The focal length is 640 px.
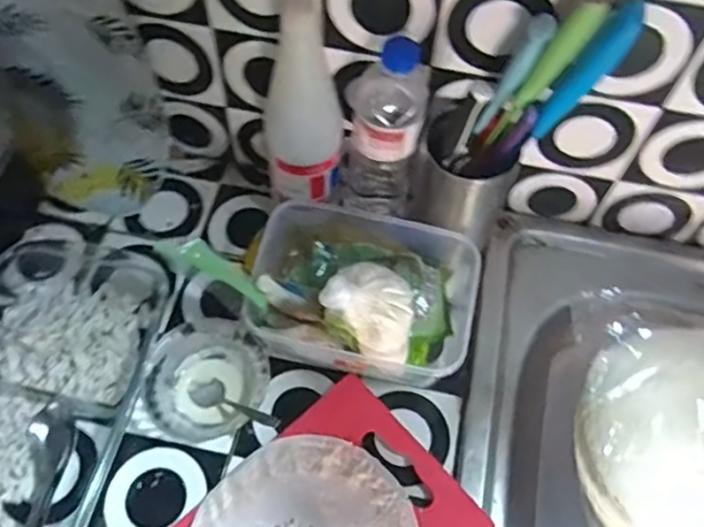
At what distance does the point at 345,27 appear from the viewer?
21.25 inches

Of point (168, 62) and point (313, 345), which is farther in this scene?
point (168, 62)

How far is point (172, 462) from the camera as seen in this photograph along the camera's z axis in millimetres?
569

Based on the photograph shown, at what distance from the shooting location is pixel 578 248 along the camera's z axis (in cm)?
68.3

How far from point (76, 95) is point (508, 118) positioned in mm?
465

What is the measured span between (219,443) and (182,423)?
0.163 feet

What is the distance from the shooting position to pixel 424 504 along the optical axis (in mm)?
555

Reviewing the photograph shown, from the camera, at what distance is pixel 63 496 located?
548mm

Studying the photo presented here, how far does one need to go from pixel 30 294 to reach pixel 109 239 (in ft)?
0.312

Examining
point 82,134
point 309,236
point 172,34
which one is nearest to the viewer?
point 172,34

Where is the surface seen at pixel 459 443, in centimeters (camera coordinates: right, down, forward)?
(9.8, 16.4, 57.7)

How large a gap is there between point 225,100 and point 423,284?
0.276 meters

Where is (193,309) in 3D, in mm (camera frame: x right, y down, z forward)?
(-165, 48, 660)

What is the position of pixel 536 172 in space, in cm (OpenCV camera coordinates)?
(18.8, -9.3, 64.9)

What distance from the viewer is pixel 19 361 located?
0.584 meters

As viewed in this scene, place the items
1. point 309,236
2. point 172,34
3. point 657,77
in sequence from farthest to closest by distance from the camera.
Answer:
point 309,236 > point 172,34 > point 657,77

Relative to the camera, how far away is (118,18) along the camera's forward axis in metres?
0.579

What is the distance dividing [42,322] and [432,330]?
369mm

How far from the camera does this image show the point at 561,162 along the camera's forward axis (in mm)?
619

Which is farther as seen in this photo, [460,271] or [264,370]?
[460,271]

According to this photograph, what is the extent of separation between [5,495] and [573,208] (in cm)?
60.4

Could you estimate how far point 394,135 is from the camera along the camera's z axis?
1.811ft

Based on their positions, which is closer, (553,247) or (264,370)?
(264,370)
